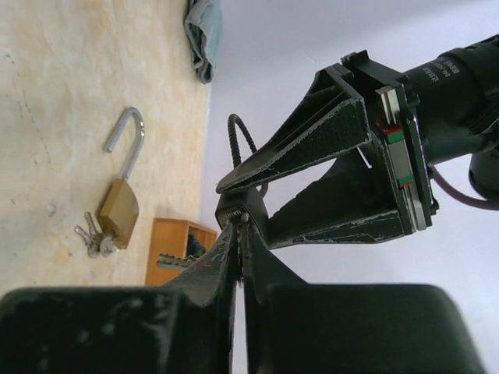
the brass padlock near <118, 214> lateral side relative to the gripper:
Left.
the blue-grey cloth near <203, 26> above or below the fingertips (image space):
Above.
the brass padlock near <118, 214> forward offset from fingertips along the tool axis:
0.080 m.
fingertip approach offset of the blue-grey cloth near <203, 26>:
0.429 m.
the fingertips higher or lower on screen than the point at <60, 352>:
Higher.
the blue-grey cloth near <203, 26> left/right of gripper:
Left.
